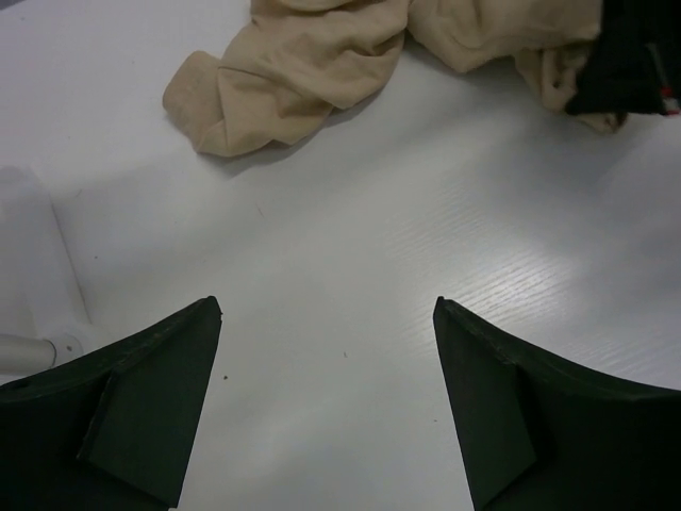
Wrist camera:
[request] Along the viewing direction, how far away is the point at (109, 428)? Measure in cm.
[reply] 8.1 centimeters or so.
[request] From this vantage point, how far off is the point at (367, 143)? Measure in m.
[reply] About 0.346 meters.
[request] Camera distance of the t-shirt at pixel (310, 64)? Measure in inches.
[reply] Roughly 13.6 inches.
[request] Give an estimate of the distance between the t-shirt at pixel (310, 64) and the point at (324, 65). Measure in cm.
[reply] approx 1.2 centimeters
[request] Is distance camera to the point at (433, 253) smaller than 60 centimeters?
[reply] yes
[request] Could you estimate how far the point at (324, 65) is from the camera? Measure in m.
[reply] About 0.347 meters.
